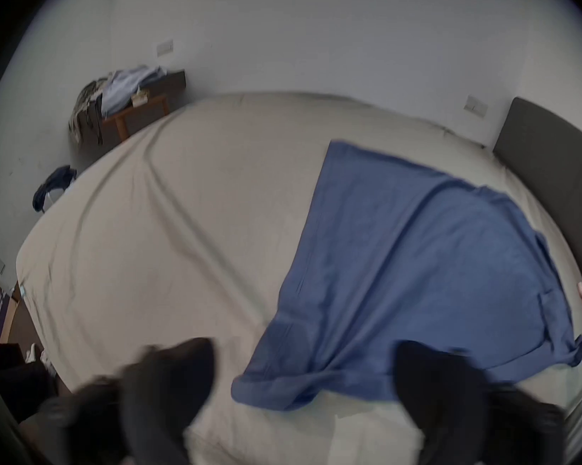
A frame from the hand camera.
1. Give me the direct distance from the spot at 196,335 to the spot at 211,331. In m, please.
0.017 meters
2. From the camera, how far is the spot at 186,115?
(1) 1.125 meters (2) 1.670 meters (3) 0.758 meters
3
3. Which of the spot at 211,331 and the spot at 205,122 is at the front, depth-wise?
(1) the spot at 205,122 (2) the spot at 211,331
2
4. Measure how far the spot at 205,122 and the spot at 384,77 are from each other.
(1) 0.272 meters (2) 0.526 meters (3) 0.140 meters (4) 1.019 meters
4
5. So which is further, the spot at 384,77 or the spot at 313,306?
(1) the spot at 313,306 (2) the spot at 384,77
2
